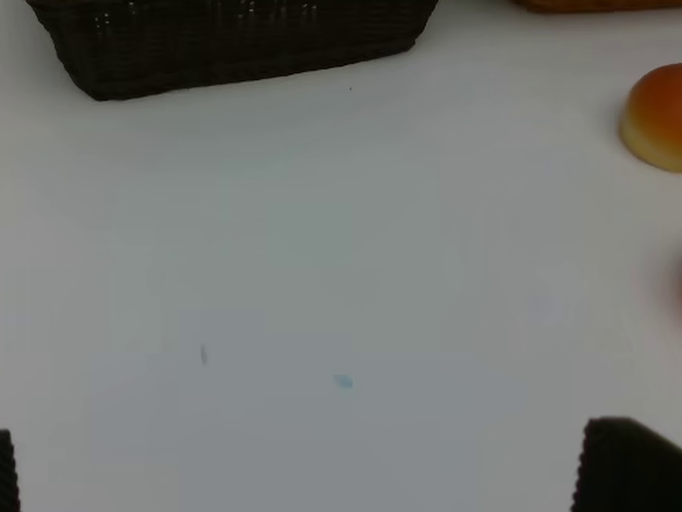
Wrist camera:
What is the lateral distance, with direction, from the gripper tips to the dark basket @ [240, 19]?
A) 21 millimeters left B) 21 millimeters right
A) 21 millimeters left

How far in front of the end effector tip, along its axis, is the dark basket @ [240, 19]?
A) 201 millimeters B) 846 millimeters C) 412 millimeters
C) 412 millimeters

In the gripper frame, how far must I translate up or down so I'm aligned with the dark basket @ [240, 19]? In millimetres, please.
7 millimeters up.

